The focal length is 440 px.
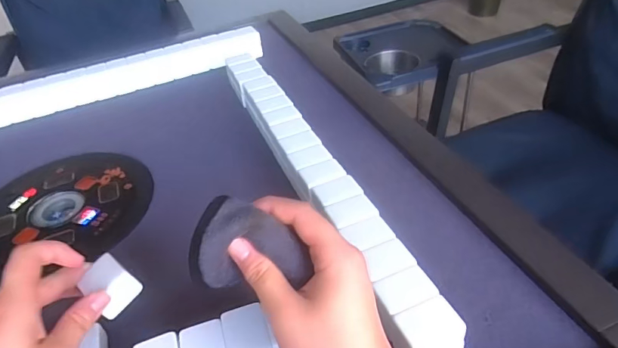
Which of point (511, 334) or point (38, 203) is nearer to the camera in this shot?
point (511, 334)

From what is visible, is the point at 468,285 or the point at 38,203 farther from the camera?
the point at 38,203

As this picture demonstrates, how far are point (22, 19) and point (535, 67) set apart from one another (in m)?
1.805

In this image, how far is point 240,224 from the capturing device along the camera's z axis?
10.66 inches

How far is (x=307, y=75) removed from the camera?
775mm

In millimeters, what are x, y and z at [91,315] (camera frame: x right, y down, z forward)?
(-161, 104, 326)

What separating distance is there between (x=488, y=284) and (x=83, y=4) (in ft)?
4.946

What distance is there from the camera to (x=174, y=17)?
4.963 ft

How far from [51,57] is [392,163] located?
136.4 centimetres

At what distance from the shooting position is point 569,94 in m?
1.054

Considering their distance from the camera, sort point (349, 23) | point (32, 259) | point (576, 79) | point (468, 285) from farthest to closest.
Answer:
1. point (349, 23)
2. point (576, 79)
3. point (468, 285)
4. point (32, 259)

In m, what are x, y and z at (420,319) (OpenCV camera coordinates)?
(0.089, 0.117, 0.354)

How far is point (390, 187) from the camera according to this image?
1.746 ft

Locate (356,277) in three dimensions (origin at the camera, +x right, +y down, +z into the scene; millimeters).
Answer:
(29, 63, 271)

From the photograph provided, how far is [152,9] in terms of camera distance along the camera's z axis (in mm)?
1480

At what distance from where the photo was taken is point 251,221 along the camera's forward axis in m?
0.274

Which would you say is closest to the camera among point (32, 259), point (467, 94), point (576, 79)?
point (32, 259)

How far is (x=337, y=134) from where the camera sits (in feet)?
2.055

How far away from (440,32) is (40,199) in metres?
1.246

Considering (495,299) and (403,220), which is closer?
(495,299)

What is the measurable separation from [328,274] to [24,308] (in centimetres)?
20.2

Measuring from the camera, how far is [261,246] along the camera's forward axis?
27.8cm

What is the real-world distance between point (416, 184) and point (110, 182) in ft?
1.315
